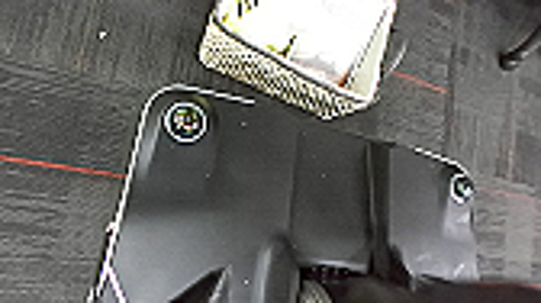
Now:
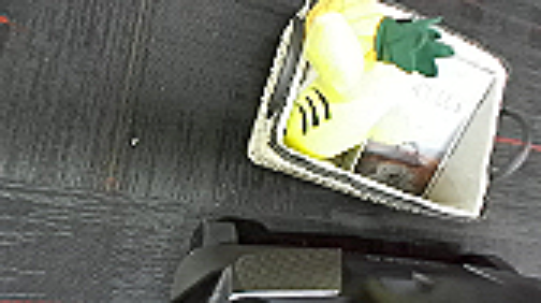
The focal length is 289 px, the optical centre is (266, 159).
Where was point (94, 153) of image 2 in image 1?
[66, 38]
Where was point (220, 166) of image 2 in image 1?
[176, 65]
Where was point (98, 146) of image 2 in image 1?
[70, 33]
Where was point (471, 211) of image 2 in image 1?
[366, 96]
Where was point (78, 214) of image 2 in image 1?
[49, 87]
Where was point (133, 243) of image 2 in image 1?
[98, 118]
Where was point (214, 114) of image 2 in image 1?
[171, 22]
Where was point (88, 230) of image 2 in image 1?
[57, 102]
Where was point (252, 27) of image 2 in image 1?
out of view
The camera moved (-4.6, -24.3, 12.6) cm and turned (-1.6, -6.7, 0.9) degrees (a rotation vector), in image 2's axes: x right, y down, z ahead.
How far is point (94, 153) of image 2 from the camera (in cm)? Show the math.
Match in image 1: (66, 38)
Lens distortion: small
Corrected for the turn = (66, 38) rotated by (1.6, 6.7, -0.9) degrees = (109, 40)
Parallax in y = 40 − 153 = -113 px
Pixels from centre = 40 − 159 = -119 px
Depth = (focal length × move down − pixels from centre × move ahead) / parallax = (289 × (-24.3) − (-119) × 12.6) / (-113) = (-7022.7 − (-1499.4)) / (-113) = -5523.3 / (-113) = 48.9 cm
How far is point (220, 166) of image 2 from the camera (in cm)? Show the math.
Match in image 1: (176, 65)
Lens distortion: small
Corrected for the turn = (176, 65) rotated by (1.6, 6.7, -0.9) degrees = (210, 60)
Parallax in y = 60 − 166 = -106 px
Pixels from centre = 60 − 159 = -99 px
Depth = (focal length × move down − pixels from centre × move ahead) / parallax = (289 × (-24.3) − (-99) × 12.6) / (-106) = (-7022.7 − (-1247.4)) / (-106) = -5775.3 / (-106) = 54.5 cm
